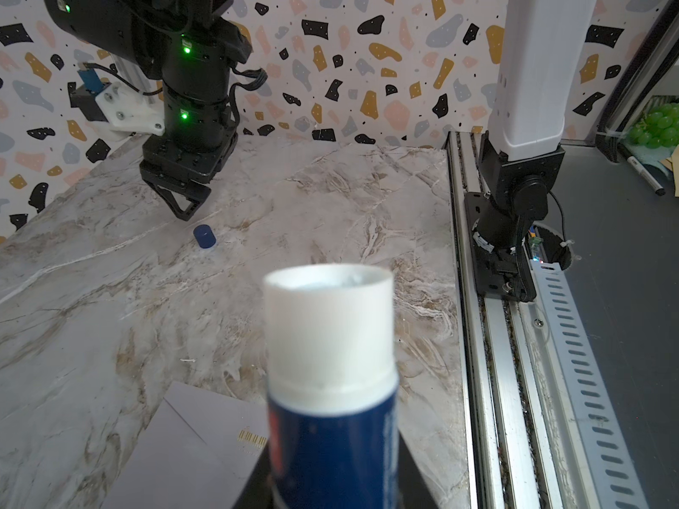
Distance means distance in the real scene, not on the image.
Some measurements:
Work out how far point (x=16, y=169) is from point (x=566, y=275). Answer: About 88.2 cm
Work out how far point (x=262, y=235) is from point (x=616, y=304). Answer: About 48.9 cm
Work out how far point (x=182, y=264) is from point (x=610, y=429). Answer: About 53.6 cm
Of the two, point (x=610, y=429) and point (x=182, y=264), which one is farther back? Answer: Point (x=182, y=264)
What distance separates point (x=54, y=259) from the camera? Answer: About 43.3 cm
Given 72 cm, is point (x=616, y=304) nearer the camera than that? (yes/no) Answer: Yes
